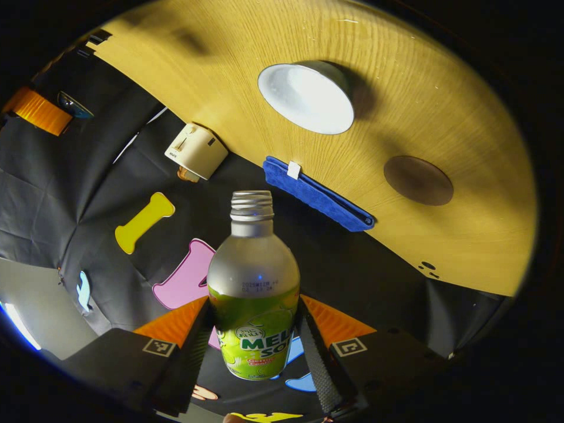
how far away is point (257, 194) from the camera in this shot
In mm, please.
The depth is 106 millimeters.
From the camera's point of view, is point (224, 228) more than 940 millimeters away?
No
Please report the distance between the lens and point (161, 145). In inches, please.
Point (161, 145) sits about 21.5 inches away.
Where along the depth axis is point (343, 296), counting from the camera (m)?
The camera is 0.417 meters from point (343, 296).
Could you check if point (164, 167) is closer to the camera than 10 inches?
No
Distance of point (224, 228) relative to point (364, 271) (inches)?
16.4 inches
